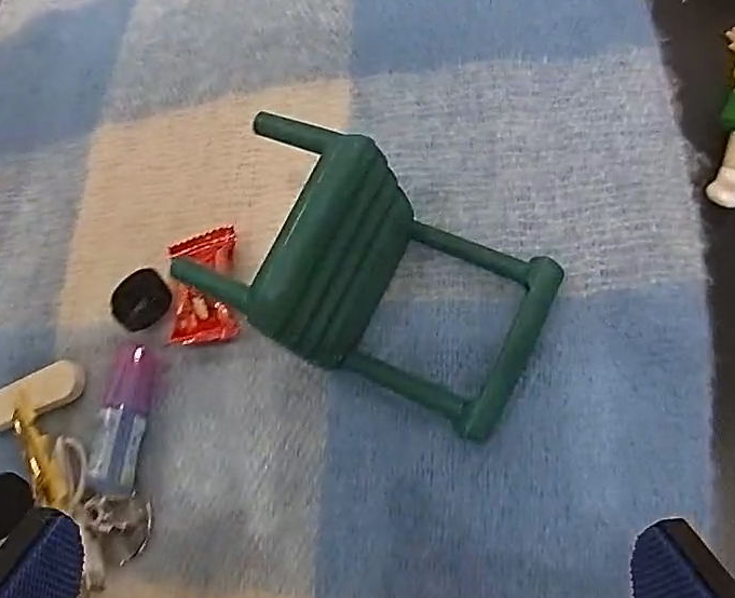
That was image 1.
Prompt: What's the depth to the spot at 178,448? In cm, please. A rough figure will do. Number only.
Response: 24

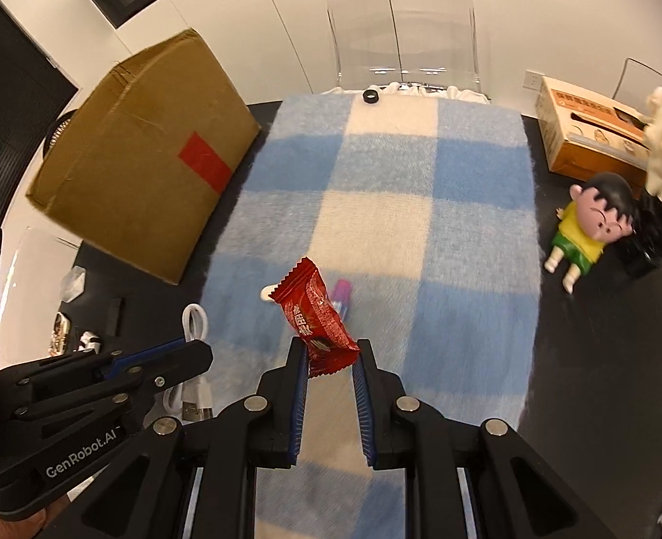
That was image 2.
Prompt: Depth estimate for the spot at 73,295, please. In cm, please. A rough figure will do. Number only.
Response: 45

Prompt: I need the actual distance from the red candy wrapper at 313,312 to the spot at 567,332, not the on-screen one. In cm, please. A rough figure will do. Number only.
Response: 28

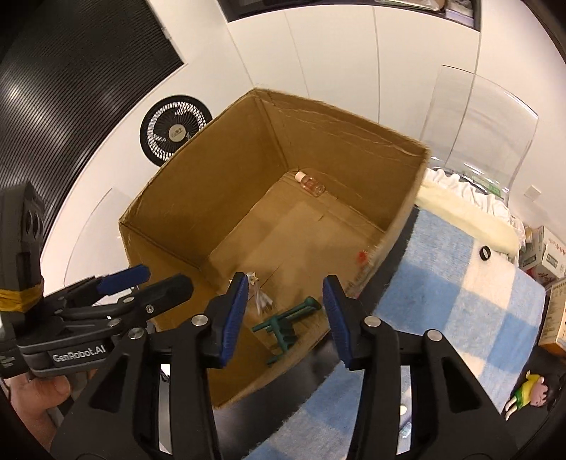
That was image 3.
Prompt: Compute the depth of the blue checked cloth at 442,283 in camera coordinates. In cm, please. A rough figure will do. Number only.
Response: 28

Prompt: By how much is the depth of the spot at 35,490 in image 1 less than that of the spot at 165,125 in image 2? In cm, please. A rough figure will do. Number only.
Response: 4

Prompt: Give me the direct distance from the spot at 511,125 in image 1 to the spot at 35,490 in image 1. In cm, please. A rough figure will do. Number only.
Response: 23

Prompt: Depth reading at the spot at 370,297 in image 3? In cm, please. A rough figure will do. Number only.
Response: 31

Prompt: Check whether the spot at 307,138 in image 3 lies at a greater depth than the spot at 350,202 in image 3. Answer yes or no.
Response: No

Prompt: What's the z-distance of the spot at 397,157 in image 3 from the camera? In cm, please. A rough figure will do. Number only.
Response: 20

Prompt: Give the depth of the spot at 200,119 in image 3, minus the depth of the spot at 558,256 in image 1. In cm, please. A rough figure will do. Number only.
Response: 33

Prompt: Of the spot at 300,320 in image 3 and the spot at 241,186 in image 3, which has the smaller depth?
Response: spot at 300,320 in image 3

